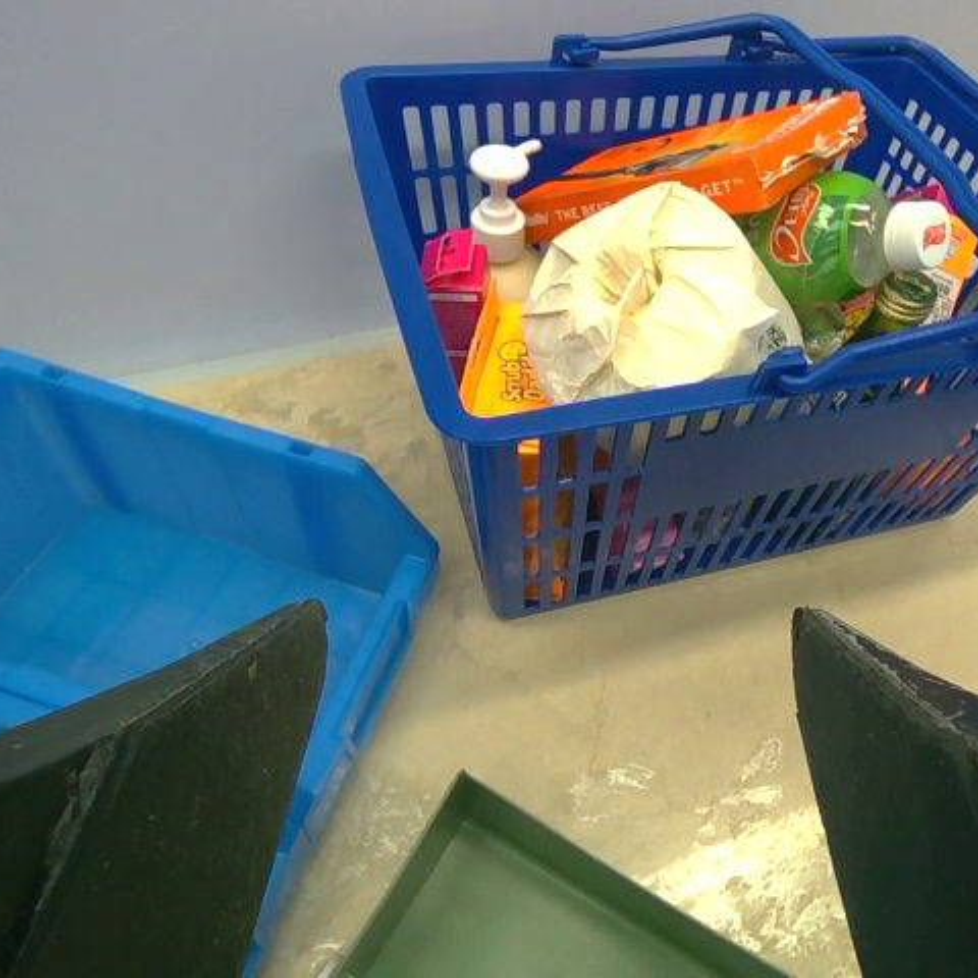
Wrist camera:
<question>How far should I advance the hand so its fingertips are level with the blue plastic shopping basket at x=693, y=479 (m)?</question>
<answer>Approximately 0.178 meters.</answer>
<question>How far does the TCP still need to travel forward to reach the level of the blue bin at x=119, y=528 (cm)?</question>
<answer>Approximately 21.6 centimeters.</answer>
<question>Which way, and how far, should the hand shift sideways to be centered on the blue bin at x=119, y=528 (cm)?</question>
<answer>Left: 27.4 centimeters.</answer>
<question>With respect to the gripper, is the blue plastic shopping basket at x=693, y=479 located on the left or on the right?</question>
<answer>Right.</answer>
